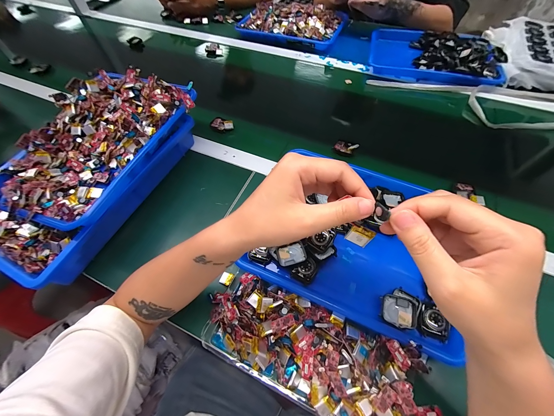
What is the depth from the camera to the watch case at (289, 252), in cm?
35.1
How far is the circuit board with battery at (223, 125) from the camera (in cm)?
54.5
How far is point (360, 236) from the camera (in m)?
0.199
